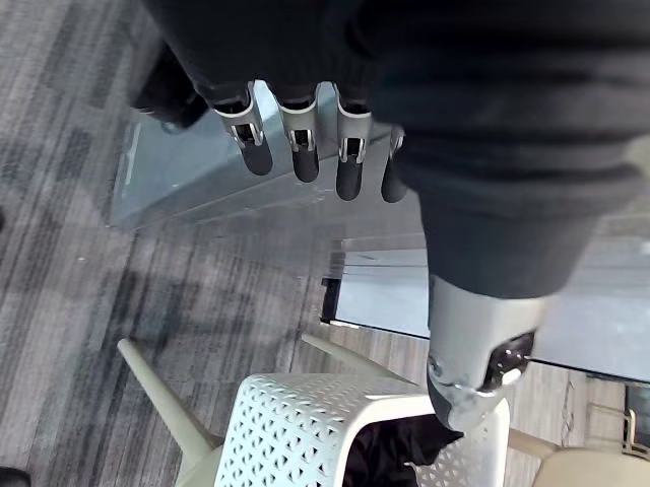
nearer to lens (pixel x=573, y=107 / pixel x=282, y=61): pixel x=573, y=107
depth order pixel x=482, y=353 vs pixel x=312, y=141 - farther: pixel x=312, y=141
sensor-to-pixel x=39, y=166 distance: 522 millimetres
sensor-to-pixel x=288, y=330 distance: 850 millimetres
